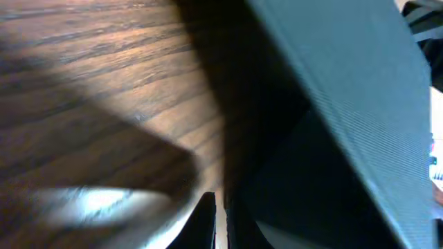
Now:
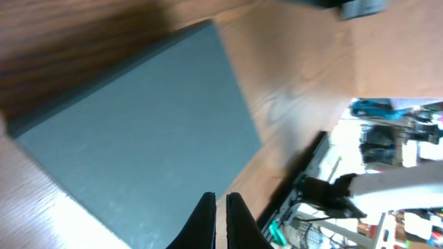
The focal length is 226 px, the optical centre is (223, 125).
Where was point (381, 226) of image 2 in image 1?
out of view
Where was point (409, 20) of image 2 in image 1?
out of view
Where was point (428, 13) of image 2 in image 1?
out of view
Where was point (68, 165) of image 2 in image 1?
out of view
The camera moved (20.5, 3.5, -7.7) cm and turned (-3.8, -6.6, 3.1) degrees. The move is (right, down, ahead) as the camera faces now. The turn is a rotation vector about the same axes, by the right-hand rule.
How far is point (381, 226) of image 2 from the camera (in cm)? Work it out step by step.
Same point in image 1: out of view, so can't triangulate
Estimated depth ≈ 102.3 cm
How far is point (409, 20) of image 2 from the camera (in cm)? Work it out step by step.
Same point in image 1: out of view, so can't triangulate
Estimated depth ≈ 67.6 cm
